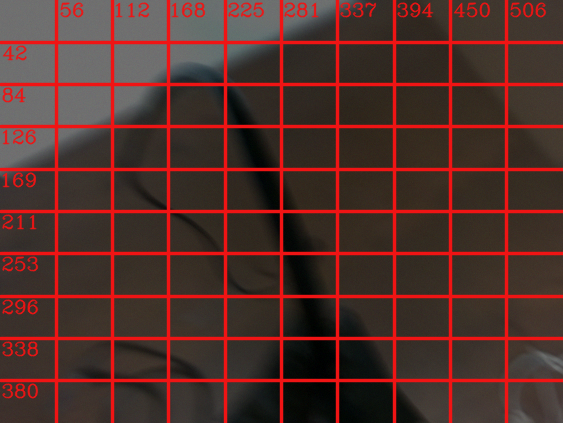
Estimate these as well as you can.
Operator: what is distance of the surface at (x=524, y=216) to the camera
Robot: 50 cm
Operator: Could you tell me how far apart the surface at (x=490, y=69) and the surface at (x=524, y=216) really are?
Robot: 22 cm
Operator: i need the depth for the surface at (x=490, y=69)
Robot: 54 cm
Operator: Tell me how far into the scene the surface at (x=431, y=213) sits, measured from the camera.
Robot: 51 cm
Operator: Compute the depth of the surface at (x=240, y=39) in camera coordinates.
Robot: 56 cm
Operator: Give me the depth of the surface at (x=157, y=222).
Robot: 54 cm
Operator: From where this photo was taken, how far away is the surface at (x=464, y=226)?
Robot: 50 cm
